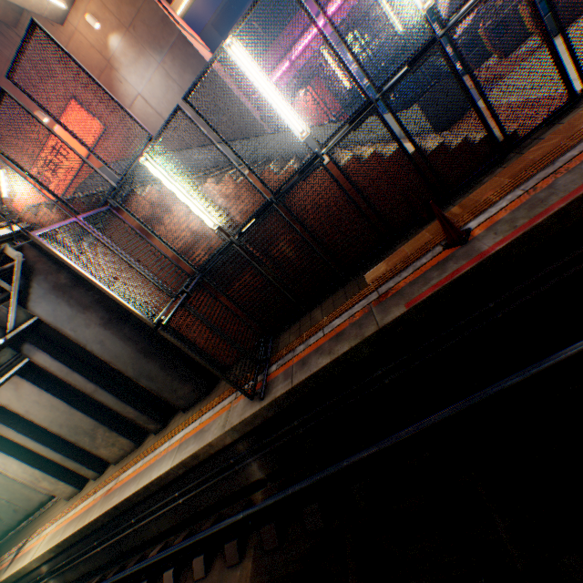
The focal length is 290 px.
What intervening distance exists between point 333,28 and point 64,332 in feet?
29.1

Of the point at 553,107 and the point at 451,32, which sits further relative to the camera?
the point at 553,107

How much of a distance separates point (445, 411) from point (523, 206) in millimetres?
3254

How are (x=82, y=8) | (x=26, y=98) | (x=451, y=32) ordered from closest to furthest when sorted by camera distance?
1. (x=451, y=32)
2. (x=82, y=8)
3. (x=26, y=98)

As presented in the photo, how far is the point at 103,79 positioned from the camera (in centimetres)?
1243

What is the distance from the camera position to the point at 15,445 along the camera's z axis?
10.3 m

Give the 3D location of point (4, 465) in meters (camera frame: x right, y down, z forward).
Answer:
(-10.28, 6.24, 10.42)

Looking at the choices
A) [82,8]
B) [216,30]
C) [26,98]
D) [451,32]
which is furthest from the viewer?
[216,30]

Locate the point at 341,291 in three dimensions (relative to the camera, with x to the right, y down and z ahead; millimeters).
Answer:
(1158, -11, 6797)

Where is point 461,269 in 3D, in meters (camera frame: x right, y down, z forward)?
(2.58, -0.34, 4.42)

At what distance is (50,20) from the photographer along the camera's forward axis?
36.2 feet

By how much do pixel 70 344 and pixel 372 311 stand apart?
824 cm

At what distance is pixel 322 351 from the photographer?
565 cm

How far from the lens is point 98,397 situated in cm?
858

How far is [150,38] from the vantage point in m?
11.7

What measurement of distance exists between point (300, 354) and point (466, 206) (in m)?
4.32

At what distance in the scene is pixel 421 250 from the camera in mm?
5531

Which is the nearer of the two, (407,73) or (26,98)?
(407,73)

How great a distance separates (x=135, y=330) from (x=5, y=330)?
2.88 meters

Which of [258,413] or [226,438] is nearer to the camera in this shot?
[258,413]

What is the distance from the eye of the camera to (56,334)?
802 centimetres

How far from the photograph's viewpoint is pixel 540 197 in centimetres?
426

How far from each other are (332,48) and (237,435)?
757 cm
